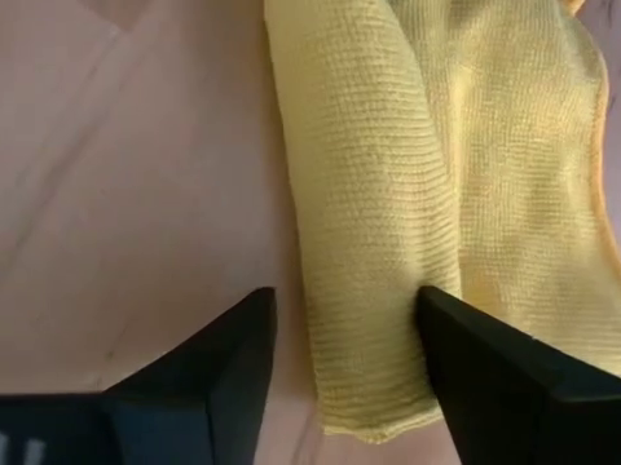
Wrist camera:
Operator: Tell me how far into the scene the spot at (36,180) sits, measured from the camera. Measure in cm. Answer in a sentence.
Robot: Looking through the camera, the spot at (36,180) is about 8.8 cm away.
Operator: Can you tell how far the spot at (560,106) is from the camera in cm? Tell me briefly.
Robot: The spot at (560,106) sits 14.7 cm from the camera.
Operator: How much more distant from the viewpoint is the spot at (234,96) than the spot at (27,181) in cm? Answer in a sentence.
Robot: Along the optical axis, the spot at (234,96) is offset behind the spot at (27,181) by 2.1 cm.
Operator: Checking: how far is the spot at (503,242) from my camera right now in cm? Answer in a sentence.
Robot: The distance between the lens and the spot at (503,242) is 14.0 cm.
